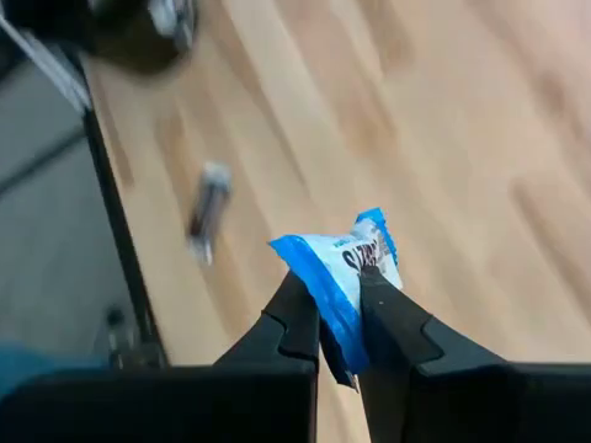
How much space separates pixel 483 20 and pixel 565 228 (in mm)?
171

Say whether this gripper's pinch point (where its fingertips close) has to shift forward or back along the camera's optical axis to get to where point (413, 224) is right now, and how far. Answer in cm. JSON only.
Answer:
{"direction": "forward", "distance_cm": 19.5}

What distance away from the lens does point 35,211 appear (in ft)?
5.845

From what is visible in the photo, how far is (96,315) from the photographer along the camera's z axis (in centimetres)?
152.6

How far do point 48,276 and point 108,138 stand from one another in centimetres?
151.7

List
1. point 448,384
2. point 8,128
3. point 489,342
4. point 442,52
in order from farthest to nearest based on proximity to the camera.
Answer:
point 8,128 > point 442,52 > point 489,342 > point 448,384

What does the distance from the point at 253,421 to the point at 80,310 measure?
1.772 meters

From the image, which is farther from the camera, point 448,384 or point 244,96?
point 244,96

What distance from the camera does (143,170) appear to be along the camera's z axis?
0.416 meters

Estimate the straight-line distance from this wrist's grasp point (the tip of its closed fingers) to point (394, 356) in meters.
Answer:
0.045

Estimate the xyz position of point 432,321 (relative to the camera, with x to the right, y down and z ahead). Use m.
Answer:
(0.025, 0.018, 0.071)

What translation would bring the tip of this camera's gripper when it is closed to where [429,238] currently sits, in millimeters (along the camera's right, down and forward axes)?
(86, -6, 188)

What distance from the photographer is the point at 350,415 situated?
0.299m

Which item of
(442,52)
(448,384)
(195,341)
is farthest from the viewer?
(195,341)

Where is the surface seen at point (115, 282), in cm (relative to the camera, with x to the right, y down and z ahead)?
(-67.5, 22.9, 152.0)

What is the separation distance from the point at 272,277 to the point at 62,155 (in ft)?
5.813

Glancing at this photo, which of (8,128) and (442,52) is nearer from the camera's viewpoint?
(442,52)

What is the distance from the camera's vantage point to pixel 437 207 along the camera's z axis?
298 millimetres

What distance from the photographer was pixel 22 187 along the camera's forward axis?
184.3 centimetres

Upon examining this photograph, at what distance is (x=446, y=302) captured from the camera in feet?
0.937

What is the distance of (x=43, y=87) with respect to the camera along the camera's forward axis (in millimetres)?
1897

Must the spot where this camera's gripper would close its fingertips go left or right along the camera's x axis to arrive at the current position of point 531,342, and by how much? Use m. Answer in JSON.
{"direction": "right", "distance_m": 0.144}

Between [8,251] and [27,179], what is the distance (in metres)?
0.336

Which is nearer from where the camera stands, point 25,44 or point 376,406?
point 376,406

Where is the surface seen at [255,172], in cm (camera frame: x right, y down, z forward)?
(-3.6, -4.4, 36.4)

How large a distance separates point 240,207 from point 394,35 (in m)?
0.198

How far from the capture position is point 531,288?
266 mm
